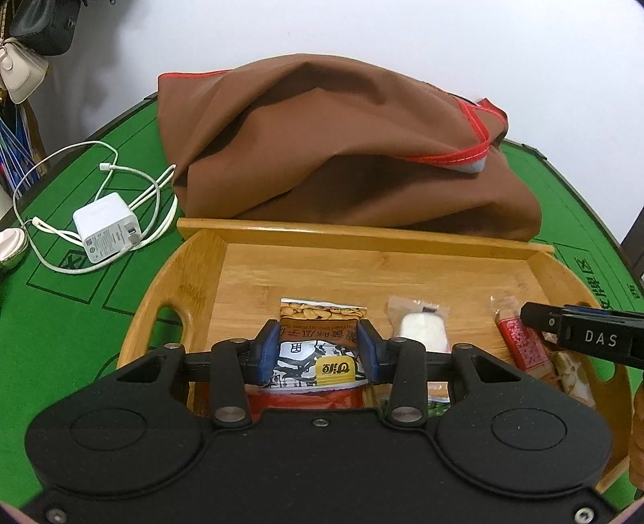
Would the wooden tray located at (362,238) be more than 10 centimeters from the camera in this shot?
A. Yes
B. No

A

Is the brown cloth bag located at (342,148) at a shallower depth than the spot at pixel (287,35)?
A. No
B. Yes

B

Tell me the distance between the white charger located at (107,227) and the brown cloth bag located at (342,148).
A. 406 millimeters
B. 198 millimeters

B

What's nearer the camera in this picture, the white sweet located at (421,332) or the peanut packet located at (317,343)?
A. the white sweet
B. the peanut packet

B

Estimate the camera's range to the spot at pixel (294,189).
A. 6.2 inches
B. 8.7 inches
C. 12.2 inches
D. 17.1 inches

B

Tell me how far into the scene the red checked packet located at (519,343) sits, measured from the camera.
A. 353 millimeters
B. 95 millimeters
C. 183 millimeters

C

